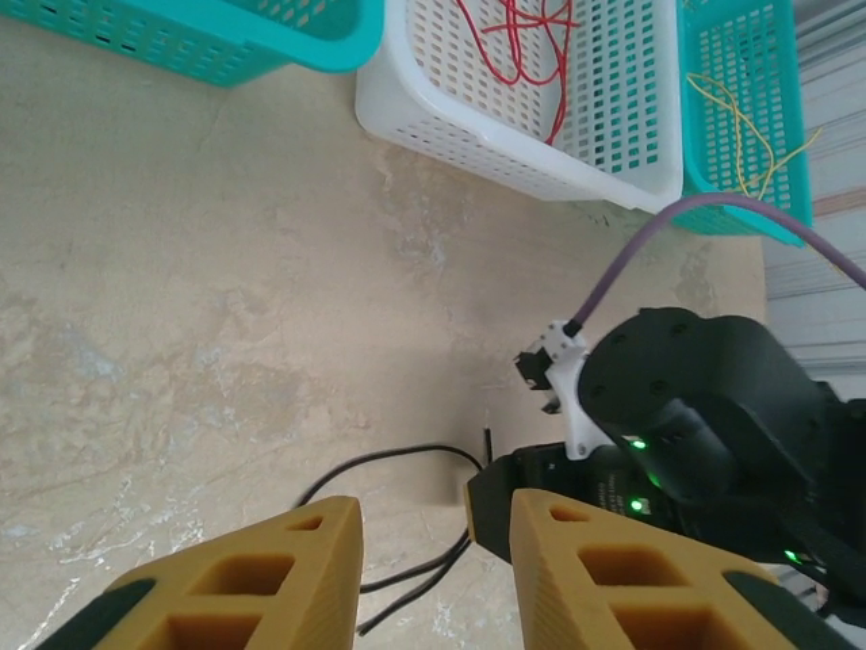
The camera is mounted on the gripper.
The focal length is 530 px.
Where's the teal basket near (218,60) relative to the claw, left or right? left
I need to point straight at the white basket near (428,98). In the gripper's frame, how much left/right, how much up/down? 0.2 centimeters to the left, 5.7 centimeters up
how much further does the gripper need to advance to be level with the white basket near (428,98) around 20.8 centimeters
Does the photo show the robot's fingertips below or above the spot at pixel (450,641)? above
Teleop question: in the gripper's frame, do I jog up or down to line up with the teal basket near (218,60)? up
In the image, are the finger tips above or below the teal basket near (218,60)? below
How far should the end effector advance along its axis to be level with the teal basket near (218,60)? around 21.5 centimeters
